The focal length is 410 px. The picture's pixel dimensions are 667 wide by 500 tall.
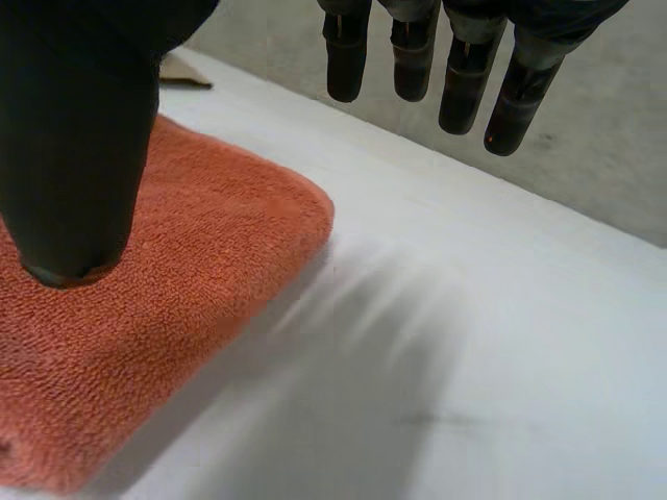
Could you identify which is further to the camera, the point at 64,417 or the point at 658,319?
the point at 658,319

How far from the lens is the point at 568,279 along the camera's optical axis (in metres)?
0.372

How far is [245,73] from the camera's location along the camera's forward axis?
786mm

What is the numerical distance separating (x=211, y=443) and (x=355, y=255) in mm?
176

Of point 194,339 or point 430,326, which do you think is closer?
point 194,339

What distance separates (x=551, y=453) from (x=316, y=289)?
0.497 ft

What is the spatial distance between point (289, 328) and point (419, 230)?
19.3cm

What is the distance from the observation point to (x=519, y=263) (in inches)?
14.73

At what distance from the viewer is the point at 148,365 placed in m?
0.167

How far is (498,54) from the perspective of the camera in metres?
0.573

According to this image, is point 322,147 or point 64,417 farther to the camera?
point 322,147

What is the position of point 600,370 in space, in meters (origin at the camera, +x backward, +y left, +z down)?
(-0.266, -0.177, 0.081)

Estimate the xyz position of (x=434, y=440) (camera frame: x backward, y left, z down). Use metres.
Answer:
(-0.187, -0.048, 0.089)

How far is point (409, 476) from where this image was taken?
0.554 ft

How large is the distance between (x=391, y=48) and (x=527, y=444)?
60.6 cm

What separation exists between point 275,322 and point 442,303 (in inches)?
4.81

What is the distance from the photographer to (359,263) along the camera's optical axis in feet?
0.982

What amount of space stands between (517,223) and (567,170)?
184 millimetres

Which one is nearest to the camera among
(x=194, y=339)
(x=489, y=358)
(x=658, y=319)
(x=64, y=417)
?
(x=64, y=417)

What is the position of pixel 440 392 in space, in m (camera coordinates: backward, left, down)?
(-0.213, -0.057, 0.076)

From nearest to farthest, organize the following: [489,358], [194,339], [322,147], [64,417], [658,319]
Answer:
1. [64,417]
2. [194,339]
3. [489,358]
4. [658,319]
5. [322,147]

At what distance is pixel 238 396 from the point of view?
180 millimetres

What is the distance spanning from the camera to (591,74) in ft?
1.735
